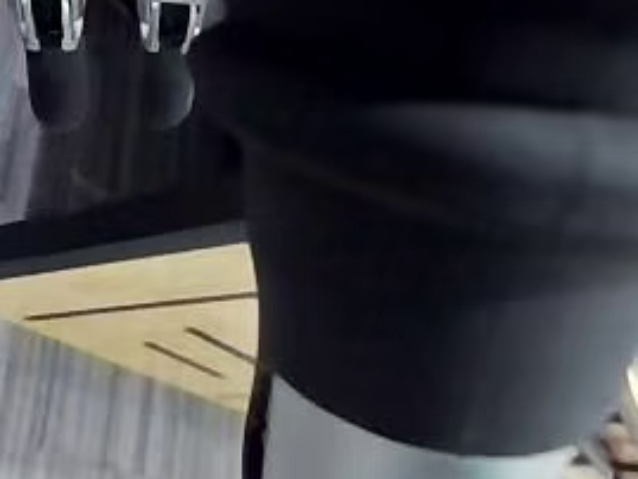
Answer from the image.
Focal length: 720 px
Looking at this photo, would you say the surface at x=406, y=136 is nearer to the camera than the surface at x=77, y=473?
Yes.

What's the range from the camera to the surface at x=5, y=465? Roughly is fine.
0.79 m.

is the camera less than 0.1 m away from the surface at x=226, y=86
Yes.

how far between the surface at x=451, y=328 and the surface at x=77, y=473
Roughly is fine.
0.94 m.

